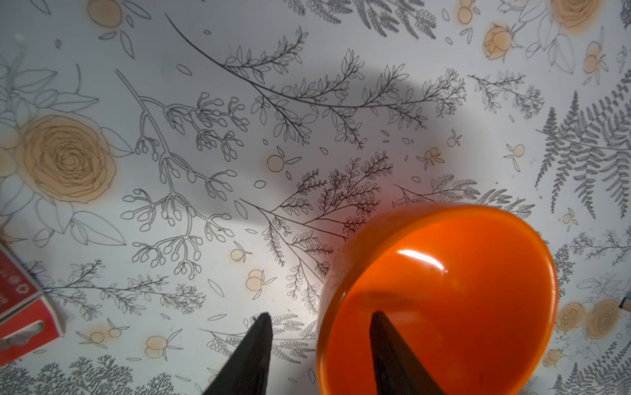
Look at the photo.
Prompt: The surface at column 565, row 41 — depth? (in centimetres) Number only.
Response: 13.8

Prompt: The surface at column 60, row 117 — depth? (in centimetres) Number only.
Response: 10.2

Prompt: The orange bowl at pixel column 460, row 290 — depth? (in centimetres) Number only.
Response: 12.8

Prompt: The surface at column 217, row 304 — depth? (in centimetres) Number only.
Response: 13.5

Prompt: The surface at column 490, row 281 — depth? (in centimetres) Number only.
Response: 11.3

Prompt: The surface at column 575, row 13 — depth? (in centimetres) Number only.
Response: 13.5

